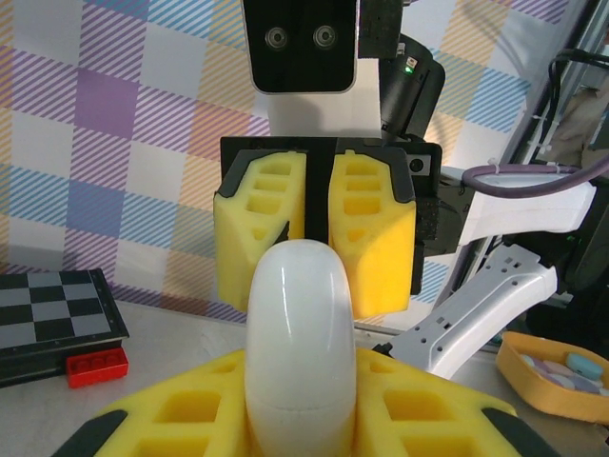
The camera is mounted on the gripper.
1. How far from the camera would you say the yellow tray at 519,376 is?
66.5cm
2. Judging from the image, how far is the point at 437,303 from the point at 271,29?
72.4cm
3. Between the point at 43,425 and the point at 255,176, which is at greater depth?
The point at 43,425
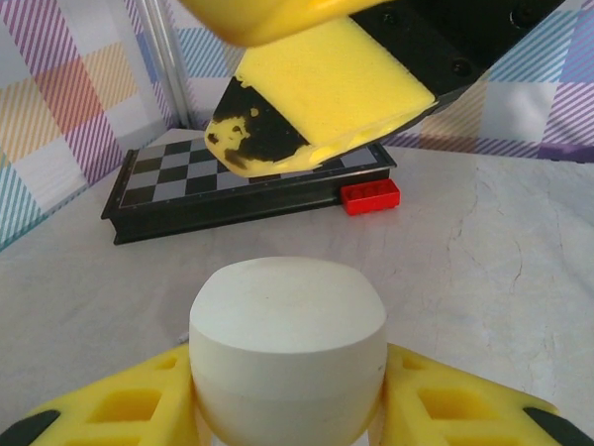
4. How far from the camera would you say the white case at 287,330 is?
6.5cm
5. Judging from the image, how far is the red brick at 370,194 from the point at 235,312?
40.6cm
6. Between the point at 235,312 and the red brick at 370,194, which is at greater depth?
The red brick at 370,194
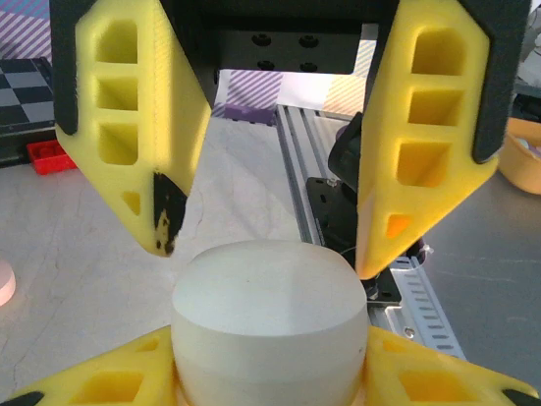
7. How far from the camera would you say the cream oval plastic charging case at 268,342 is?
6.0cm
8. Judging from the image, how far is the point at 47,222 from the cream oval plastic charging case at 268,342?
39.0cm
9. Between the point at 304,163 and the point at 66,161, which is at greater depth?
The point at 304,163
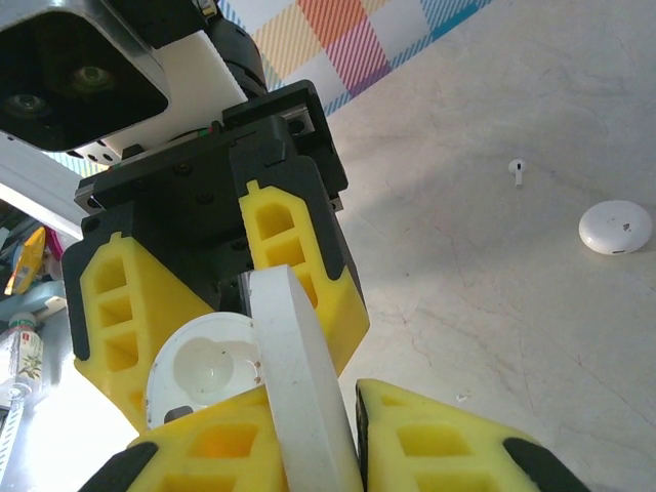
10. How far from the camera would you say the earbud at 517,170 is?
41.5cm
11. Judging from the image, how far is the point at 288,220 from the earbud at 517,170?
37.0cm
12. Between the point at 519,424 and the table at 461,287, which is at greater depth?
The table at 461,287
